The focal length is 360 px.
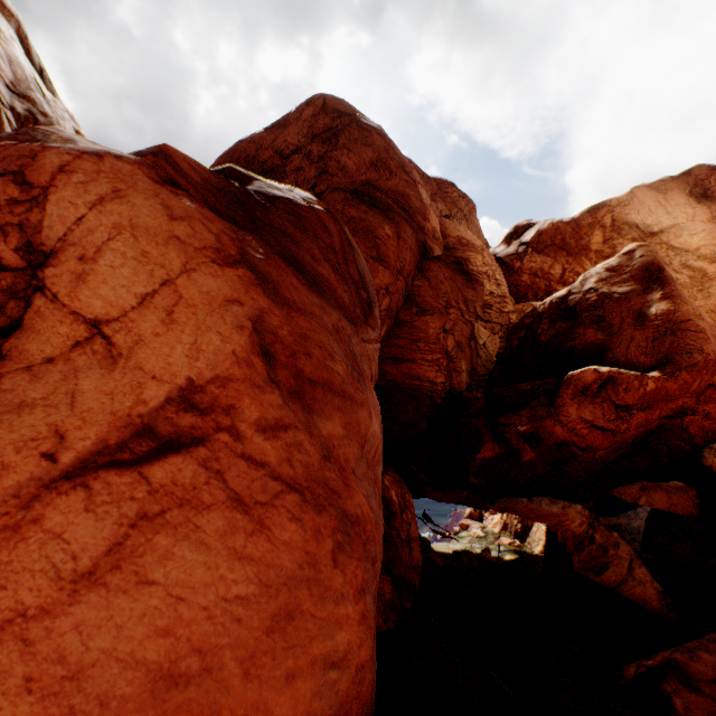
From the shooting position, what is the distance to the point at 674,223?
88.3 feet

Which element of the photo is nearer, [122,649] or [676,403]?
[122,649]

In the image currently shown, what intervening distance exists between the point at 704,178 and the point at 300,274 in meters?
38.2

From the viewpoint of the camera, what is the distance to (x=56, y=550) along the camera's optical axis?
4.78 m

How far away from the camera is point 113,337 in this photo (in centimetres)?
652

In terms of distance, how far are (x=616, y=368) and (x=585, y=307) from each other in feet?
14.2

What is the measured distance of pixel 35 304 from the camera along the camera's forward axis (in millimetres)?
6328

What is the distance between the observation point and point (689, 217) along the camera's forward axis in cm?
2706

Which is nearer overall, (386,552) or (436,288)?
(386,552)

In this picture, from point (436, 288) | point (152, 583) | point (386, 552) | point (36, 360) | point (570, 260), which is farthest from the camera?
point (570, 260)

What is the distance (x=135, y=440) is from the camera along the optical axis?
594 cm

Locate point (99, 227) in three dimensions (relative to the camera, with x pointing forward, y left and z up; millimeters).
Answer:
(6996, 5061, 2547)

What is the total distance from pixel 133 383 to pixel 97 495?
1.92 m

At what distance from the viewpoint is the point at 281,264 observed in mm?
9305

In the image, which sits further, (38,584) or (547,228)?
(547,228)

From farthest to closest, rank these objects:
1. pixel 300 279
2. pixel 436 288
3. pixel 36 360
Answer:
1. pixel 436 288
2. pixel 300 279
3. pixel 36 360

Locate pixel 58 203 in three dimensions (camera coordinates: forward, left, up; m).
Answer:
(6.98, 5.83, 3.02)

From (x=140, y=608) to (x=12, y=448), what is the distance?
2.92 meters

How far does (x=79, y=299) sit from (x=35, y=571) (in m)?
4.36

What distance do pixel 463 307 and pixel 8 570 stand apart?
22860mm

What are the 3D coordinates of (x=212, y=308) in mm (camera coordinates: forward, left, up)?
(7379, 3009, 1026)

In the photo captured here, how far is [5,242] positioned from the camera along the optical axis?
21.5 ft

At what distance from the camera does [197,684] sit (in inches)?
204
